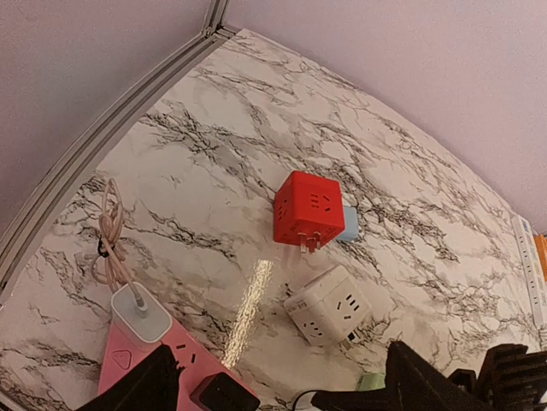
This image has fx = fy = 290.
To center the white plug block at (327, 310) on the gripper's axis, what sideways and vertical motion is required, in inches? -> 1.6 right / 3.6 down
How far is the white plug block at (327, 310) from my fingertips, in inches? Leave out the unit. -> 6.2
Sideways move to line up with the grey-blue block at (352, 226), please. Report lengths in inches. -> 3.4 right
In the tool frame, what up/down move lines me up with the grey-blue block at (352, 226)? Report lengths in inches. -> 2.8 down
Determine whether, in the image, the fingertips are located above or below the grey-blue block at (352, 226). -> below
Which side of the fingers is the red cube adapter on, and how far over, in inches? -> 1.1 right
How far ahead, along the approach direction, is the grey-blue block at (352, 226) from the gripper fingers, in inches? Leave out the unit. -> 9.4
